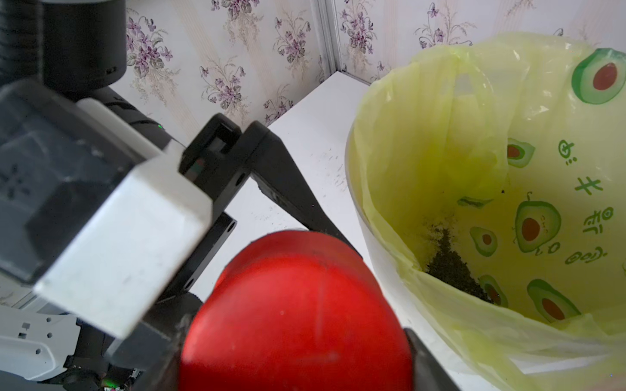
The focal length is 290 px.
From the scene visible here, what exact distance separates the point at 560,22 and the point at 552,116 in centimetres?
24.5

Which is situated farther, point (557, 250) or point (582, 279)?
point (557, 250)

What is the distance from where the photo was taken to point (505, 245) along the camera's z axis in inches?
15.70

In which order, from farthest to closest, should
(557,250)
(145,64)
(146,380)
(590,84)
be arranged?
(145,64) > (557,250) > (590,84) > (146,380)

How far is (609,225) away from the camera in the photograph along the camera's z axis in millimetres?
270

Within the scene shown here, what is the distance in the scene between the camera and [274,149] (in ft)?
0.484

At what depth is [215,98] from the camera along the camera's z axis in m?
0.695

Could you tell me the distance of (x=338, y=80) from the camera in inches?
32.09

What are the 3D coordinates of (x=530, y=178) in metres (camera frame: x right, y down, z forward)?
(0.253, -0.019, 0.351)

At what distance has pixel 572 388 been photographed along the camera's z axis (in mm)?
189

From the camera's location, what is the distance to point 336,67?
0.857m

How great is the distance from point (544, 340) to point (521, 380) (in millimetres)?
45

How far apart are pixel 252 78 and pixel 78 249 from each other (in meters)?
0.731

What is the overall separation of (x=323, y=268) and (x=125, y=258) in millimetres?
53

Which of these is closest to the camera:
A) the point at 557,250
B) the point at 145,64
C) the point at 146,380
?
the point at 146,380

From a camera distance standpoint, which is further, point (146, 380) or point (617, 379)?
point (617, 379)

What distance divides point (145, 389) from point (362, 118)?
25.1 centimetres

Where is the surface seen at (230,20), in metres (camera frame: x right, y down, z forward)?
(-0.185, -0.366, 0.619)

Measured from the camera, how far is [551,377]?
192 millimetres

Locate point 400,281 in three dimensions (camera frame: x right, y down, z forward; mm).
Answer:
(59, 54, 202)

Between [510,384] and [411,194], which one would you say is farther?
[411,194]

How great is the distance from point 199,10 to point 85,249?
2.127 feet

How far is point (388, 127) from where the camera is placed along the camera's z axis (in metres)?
0.305
